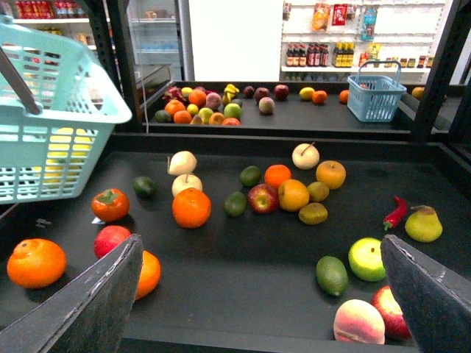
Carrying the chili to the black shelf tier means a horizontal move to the left in the frame.
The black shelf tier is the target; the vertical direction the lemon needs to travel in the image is down.
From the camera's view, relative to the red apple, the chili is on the right.
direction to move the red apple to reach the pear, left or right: right
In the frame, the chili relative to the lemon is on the right.
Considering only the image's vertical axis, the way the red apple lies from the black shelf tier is up.
